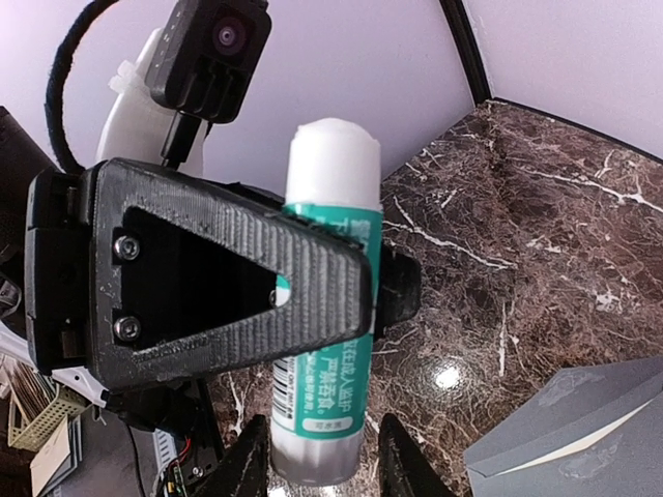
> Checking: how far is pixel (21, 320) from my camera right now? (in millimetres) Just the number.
160
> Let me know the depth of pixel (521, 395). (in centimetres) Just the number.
28.6
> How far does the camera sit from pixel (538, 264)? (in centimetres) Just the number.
35.9
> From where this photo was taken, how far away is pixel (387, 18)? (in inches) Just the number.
19.5
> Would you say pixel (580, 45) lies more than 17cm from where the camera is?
yes
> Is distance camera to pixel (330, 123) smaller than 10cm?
yes
